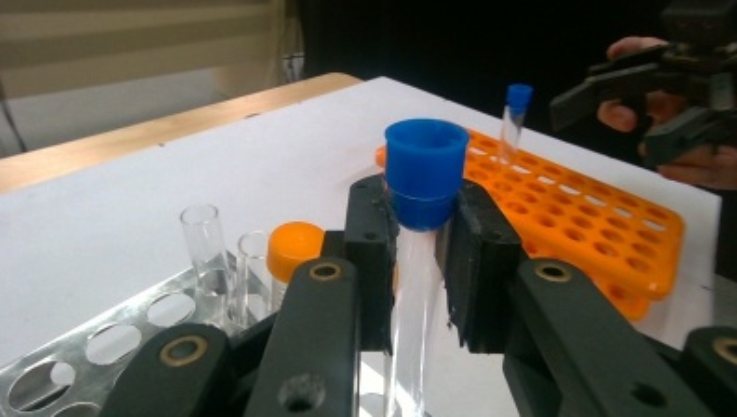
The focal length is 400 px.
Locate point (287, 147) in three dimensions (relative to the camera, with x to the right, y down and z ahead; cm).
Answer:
(-9.0, -6.8, 45.1)

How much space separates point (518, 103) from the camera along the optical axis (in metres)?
0.29

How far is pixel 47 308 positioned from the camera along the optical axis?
248mm

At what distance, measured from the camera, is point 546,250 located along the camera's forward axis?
0.966 ft

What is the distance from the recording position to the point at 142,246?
11.84 inches

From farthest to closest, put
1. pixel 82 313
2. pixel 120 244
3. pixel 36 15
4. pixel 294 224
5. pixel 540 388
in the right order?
1. pixel 36 15
2. pixel 120 244
3. pixel 82 313
4. pixel 294 224
5. pixel 540 388

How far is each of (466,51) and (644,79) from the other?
3.331 feet

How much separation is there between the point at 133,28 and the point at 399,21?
91.7 cm

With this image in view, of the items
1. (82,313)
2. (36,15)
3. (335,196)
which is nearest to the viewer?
(82,313)

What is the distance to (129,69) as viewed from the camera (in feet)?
4.69

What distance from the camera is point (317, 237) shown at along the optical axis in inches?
5.42

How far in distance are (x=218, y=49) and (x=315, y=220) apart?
155.3cm

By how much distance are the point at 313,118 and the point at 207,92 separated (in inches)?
73.30

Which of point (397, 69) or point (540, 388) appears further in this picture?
point (397, 69)

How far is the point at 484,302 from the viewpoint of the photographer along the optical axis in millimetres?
81

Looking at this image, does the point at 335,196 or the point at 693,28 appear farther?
the point at 335,196

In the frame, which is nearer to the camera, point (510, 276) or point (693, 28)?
point (510, 276)

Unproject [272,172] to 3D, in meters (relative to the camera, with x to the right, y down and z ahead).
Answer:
(-0.096, -0.037, 0.406)

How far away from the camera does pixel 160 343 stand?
0.06 m

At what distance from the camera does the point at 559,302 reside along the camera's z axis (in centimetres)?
6.5

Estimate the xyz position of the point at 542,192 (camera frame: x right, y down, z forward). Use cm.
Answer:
(14.8, -1.4, 34.1)

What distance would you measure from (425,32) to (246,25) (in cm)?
80.5

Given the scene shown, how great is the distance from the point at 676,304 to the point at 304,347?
364 millimetres
